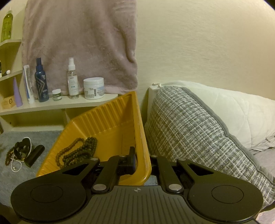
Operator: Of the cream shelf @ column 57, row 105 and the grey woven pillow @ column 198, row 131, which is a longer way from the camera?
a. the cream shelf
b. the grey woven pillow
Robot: a.
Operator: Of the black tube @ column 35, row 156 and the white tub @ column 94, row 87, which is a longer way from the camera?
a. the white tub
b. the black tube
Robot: a.
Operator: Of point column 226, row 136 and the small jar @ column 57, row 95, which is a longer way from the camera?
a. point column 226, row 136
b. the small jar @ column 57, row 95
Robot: b.
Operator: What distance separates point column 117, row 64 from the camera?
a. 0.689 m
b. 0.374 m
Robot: b.
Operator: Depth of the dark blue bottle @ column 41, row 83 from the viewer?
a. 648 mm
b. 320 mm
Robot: b.
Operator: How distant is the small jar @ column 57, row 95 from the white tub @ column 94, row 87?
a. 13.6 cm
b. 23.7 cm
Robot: a.
